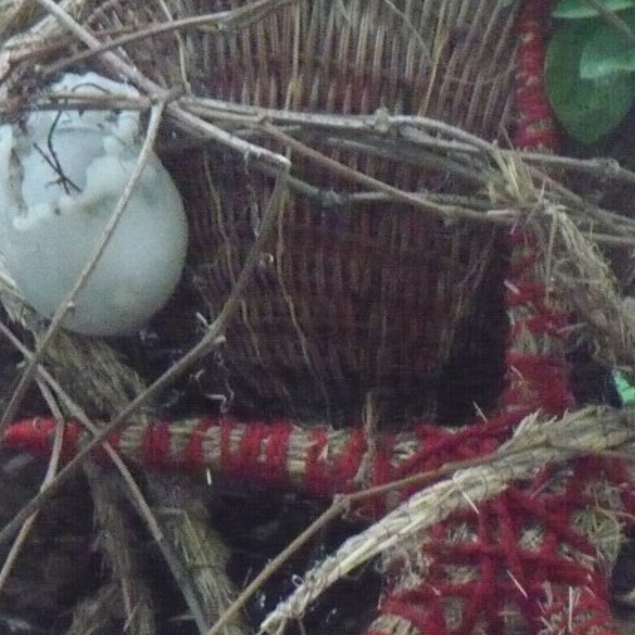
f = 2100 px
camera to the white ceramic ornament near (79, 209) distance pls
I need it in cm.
97.5
